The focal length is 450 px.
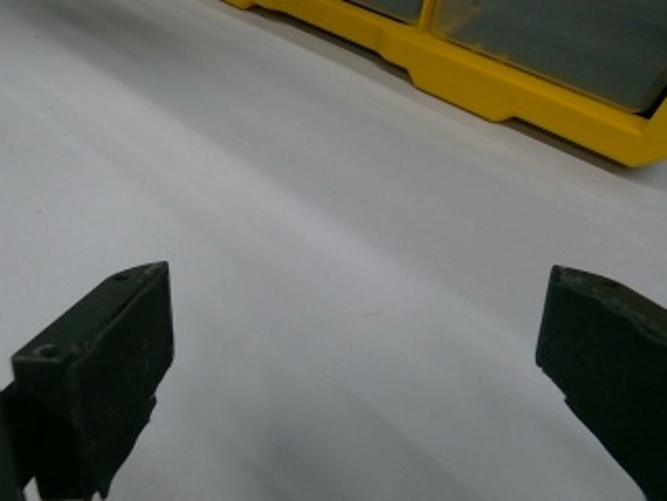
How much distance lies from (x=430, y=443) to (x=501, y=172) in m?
0.135

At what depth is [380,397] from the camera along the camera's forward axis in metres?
0.136

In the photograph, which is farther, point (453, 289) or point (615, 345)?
point (453, 289)

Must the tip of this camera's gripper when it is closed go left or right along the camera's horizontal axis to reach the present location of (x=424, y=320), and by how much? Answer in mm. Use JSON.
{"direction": "right", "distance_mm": 28}

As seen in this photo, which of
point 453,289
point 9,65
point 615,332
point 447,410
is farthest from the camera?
point 9,65

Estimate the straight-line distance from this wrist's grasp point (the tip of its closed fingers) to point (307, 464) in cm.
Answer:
5.3

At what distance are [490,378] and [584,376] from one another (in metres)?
0.060

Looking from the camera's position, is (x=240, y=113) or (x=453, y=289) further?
(x=240, y=113)

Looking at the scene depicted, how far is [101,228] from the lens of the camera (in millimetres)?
168

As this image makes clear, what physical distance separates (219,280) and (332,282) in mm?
40

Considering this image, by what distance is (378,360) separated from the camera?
14.4 centimetres

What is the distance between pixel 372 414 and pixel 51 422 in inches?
3.73

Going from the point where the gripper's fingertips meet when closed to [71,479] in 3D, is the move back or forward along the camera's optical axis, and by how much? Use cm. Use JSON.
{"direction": "back", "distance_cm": 5.6}

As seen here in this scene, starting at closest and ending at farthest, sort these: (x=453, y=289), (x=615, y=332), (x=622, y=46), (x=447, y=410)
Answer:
(x=615, y=332)
(x=447, y=410)
(x=453, y=289)
(x=622, y=46)

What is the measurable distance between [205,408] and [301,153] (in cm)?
12.4

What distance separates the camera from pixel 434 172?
21.1cm

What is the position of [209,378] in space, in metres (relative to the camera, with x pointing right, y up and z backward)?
(-0.037, -0.039, -0.134)

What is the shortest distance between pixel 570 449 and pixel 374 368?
5.9 centimetres

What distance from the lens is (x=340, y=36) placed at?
27.5 cm

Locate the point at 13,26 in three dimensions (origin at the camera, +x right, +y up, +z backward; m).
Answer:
(-0.199, 0.139, -0.269)

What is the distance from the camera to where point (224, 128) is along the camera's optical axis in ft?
0.714

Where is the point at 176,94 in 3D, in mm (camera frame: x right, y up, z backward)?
(-83, 82, -234)

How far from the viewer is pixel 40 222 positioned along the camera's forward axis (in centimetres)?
16.8

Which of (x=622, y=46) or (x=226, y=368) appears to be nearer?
(x=226, y=368)

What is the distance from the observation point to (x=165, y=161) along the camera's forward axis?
197mm

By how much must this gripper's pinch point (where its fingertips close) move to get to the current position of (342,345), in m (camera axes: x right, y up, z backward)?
(0.000, -0.024, -0.034)

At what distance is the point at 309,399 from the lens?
5.25 inches
